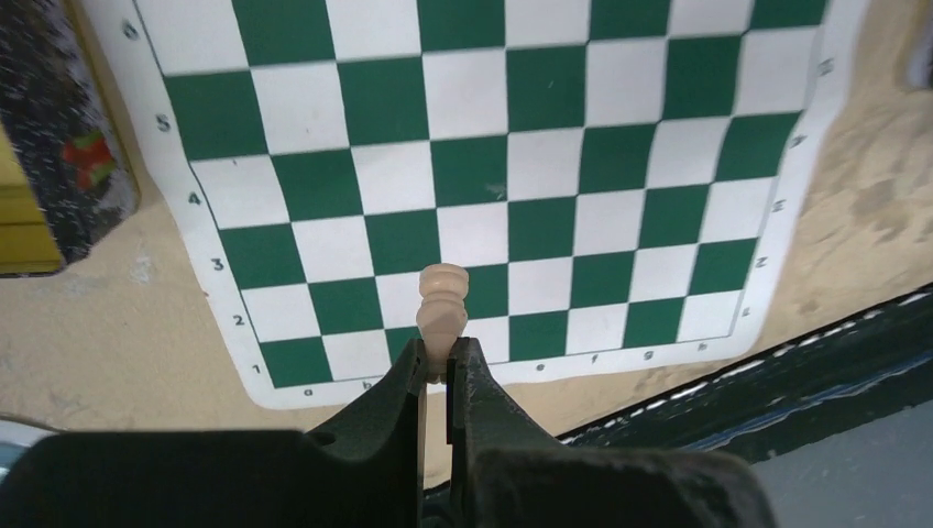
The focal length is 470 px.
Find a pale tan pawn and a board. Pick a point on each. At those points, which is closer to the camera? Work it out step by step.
Pale tan pawn: at (445, 277), depth ~ 15.5 cm
Board: at (558, 143), depth ~ 23.1 cm
Compare the depths: 15.5 < 23.1
Closer: pale tan pawn
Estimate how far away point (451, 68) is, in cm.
20.8
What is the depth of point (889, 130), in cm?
24.7
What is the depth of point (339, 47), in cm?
19.9
